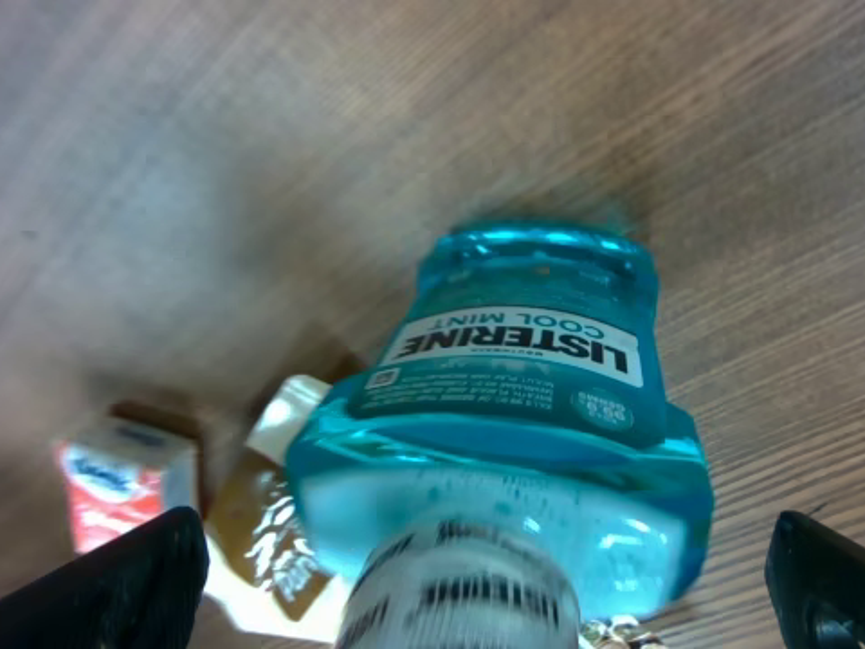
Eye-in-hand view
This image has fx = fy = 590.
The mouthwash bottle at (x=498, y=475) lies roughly 12 mm from the fingertips.
